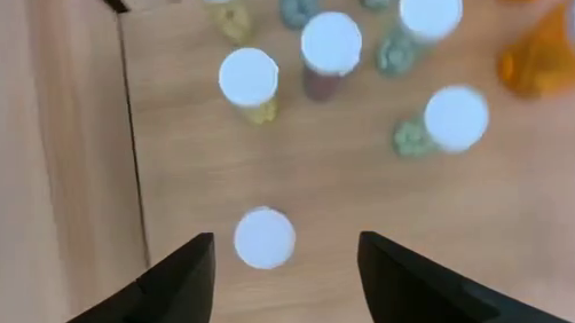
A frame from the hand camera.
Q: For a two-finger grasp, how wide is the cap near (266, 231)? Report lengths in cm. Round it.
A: 3 centimetres
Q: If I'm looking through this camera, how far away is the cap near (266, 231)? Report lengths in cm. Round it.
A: 16 centimetres
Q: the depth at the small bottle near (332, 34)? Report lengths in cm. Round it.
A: 16 centimetres
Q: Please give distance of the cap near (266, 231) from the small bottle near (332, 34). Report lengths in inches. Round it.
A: 4 inches
